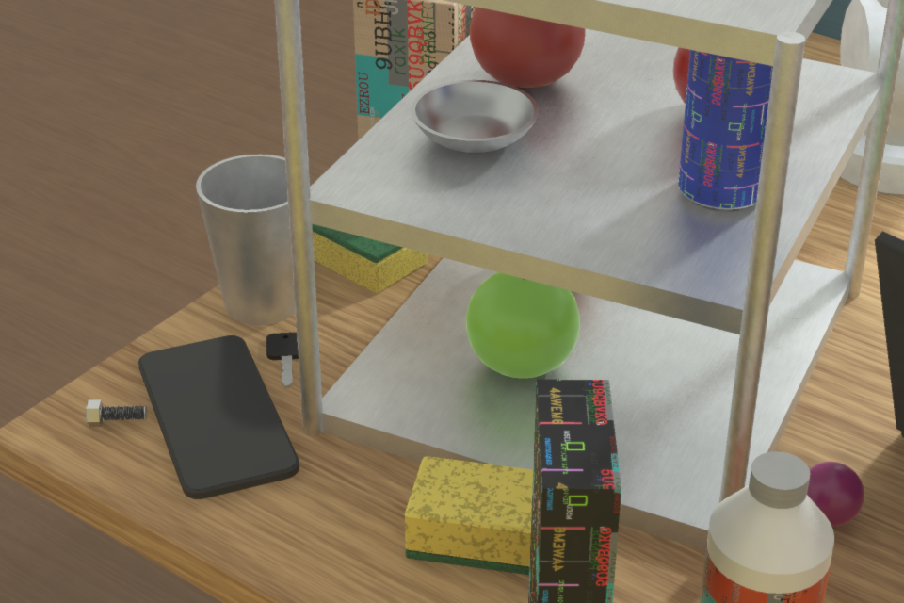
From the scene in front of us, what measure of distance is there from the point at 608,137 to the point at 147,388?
354 millimetres

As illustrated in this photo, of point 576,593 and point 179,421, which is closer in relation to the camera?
point 576,593

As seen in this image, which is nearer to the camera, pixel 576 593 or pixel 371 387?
pixel 576 593

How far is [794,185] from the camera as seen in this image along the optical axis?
3.277 feet

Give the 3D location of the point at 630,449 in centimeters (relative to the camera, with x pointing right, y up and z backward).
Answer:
(11.4, -9.4, -104.7)

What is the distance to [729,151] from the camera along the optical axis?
37.24 inches

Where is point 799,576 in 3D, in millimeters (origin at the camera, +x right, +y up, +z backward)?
(179, -141, -847)

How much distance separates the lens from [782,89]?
80.4 centimetres

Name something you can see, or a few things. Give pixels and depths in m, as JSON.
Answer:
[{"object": "bottle", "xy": [768, 539], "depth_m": 0.846}, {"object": "cup", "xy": [250, 236], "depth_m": 1.132}]

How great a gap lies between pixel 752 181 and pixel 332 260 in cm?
38.5

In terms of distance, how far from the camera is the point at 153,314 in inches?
88.72

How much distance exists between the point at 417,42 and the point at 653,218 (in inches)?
11.71

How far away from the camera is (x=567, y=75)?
1.12 meters

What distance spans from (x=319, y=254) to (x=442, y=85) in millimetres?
230

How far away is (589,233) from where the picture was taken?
3.132 feet

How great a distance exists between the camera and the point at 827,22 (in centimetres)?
156.8

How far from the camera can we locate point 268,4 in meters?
3.07

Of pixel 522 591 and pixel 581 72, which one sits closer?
pixel 522 591
